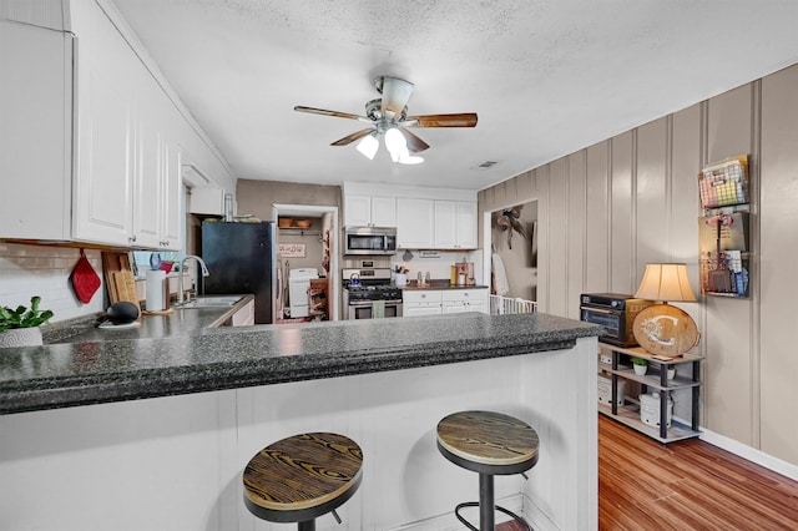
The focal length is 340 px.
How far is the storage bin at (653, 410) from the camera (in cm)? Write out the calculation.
Opposite edges: (656, 392), (656, 427)
Physical size: about 25.3 cm
Size in pixels = 427 - 392 = 35 px
Distance from the camera = focal length * physical size / size in pixels = 340 * 25.3 / 35 = 245.8 cm
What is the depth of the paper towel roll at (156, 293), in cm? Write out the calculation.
Opposite edges: (156, 270), (155, 312)
Physical size: about 27.2 cm
Size in pixels = sqrt((156 - 155)^2 + (312 - 270)^2) = 42 px
Distance from the camera = focal length * physical size / size in pixels = 340 * 27.2 / 42 = 220.2 cm
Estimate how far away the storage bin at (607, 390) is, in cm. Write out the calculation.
Opposite edges: (608, 377), (608, 405)
Physical size: about 23.1 cm
Size in pixels = 405 - 377 = 28 px
Distance from the camera = focal length * physical size / size in pixels = 340 * 23.1 / 28 = 280.5 cm
